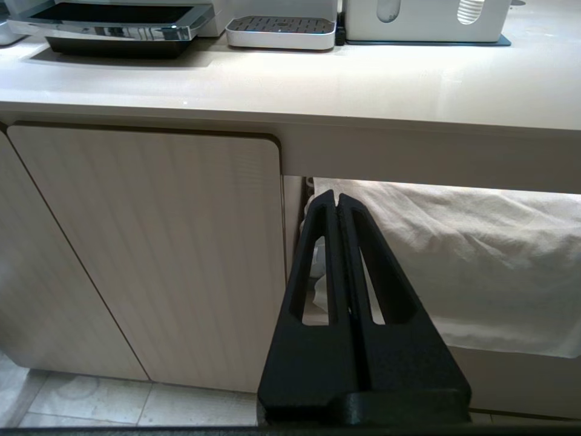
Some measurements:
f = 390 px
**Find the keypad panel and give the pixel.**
Keypad panel not found

